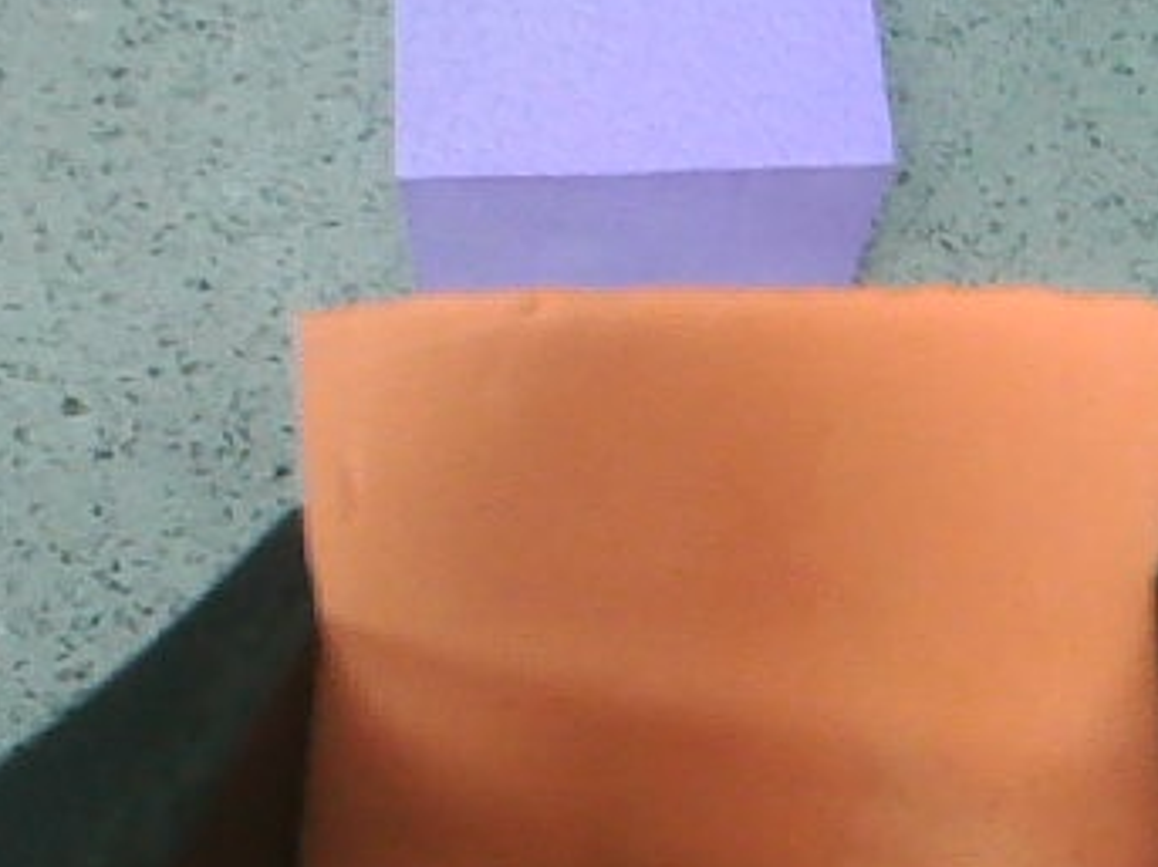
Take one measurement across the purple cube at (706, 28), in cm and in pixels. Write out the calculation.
Physical size ≈ 6.0 cm
Edge pixels: (395, 32), (877, 27)
Apparent size = √((877 − 395)² + (32 − 27)²) = 482 px
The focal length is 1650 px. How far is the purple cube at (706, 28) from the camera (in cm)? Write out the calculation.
Distance = focal length × physical size / apparent size = 1650 × 6.0 / 482 = 20.5 cm
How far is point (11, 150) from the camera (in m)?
0.256
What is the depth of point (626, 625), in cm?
9.8
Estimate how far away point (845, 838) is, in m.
0.098
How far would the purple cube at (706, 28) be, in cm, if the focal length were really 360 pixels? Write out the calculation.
Distance = focal length × physical size / apparent size = 360 × 6.0 / 482 = 4.5 cm
